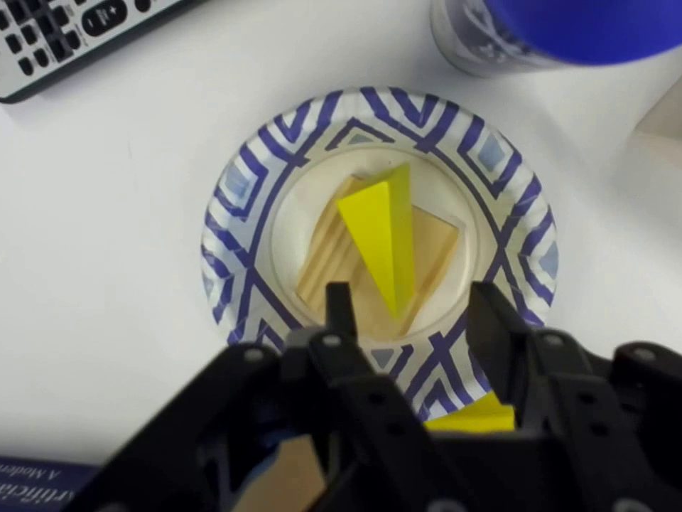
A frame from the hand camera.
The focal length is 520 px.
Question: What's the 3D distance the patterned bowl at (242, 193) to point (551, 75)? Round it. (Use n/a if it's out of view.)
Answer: 0.14 m or so.

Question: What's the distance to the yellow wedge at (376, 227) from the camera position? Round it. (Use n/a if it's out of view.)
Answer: I'd estimate 0.23 m.

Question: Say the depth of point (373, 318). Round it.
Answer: 0.25 m, roughly.

